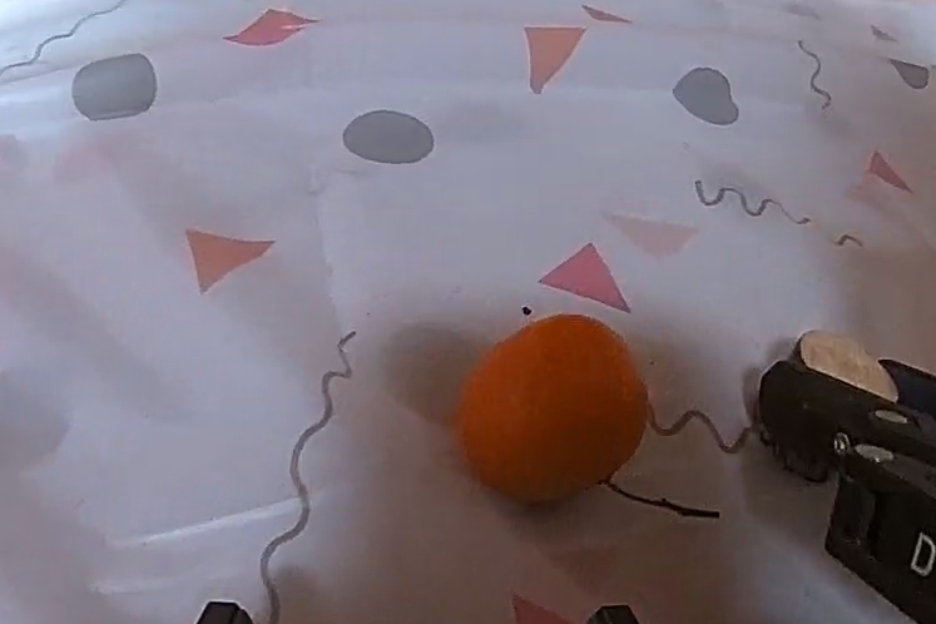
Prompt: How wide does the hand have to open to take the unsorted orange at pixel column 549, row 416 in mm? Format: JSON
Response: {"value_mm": 40}

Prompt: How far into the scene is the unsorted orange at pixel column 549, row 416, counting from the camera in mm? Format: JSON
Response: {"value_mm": 148}

